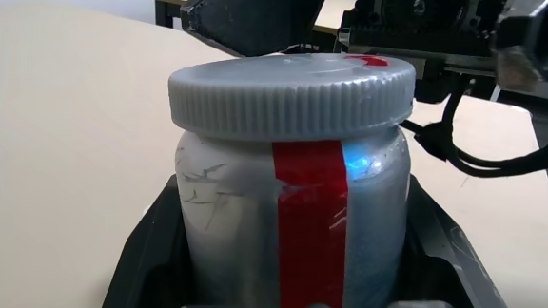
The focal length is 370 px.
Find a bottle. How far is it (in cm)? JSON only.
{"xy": [295, 203], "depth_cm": 6.8}
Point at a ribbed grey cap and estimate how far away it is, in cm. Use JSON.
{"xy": [292, 98], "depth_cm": 6.7}
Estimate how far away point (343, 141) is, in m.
0.071
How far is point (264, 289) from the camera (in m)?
0.075
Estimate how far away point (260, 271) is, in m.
0.074
